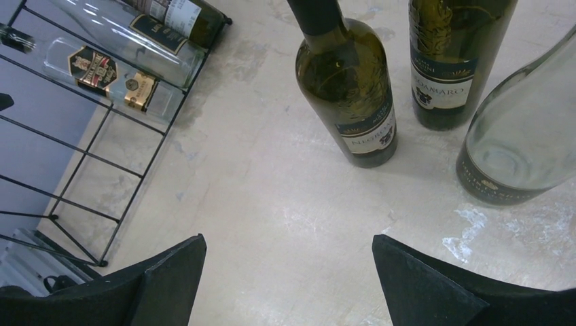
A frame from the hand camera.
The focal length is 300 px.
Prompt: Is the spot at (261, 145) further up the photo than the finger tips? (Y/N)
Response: Y.

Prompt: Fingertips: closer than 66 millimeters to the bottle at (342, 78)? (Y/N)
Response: N.

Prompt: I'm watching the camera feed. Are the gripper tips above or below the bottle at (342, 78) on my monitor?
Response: Below.

